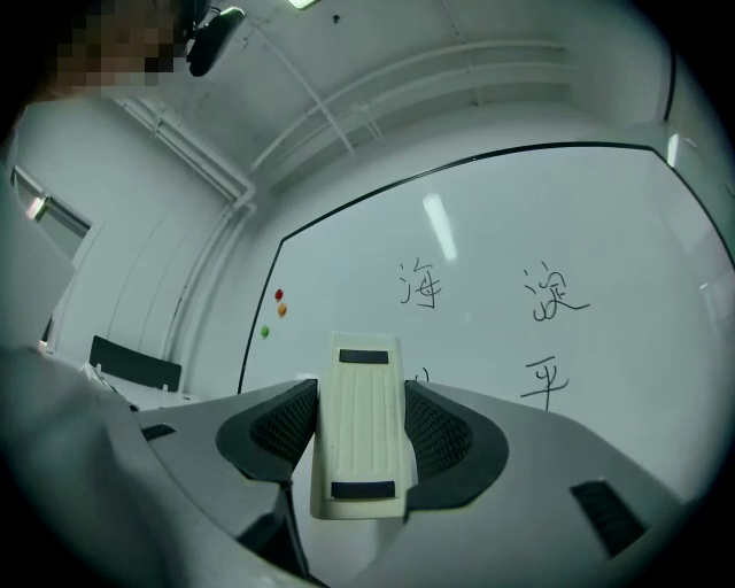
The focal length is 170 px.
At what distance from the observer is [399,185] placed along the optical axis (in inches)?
14.40

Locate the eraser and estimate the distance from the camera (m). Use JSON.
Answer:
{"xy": [364, 396], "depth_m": 0.086}

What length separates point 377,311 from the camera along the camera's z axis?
26.0 cm

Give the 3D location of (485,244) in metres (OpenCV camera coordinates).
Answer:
(0.164, -0.069, 0.211)

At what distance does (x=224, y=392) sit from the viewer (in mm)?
998

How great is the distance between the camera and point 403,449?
7.5 cm

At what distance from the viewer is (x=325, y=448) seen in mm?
74

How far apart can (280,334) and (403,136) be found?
1827 mm

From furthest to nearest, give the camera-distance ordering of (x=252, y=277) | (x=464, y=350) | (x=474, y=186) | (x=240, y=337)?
1. (x=252, y=277)
2. (x=240, y=337)
3. (x=474, y=186)
4. (x=464, y=350)

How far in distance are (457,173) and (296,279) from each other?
43.9cm

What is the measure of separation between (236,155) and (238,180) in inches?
21.02

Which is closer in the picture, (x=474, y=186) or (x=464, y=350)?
(x=464, y=350)

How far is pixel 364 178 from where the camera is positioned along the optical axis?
114.7cm

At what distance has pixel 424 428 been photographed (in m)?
0.07

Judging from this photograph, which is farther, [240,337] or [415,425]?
[240,337]

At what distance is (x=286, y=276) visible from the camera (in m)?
0.46

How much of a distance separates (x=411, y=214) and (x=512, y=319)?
24.5cm

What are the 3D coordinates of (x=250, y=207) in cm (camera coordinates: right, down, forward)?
(-131.2, -97.3, 163.0)
